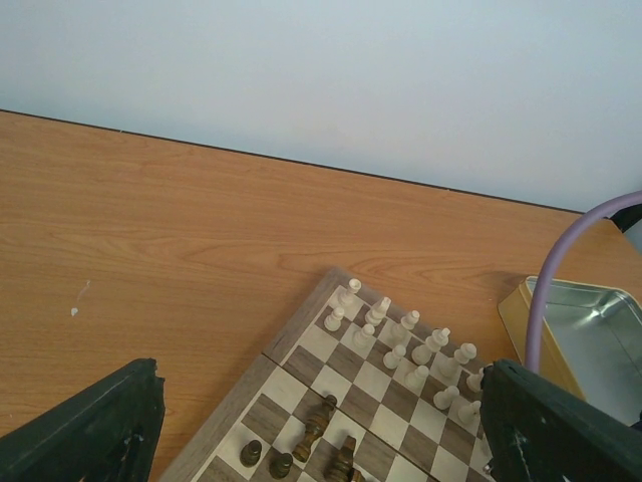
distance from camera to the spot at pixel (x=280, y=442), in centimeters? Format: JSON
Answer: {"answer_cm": 31.2}
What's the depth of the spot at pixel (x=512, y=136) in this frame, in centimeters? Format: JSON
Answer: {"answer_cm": 63.7}
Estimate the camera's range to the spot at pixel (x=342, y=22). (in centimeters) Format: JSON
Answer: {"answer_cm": 48.3}
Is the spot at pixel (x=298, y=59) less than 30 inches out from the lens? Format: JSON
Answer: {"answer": true}
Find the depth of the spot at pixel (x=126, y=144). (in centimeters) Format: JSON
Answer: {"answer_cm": 53.0}
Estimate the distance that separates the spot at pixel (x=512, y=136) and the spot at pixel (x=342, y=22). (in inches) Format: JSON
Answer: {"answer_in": 13.4}
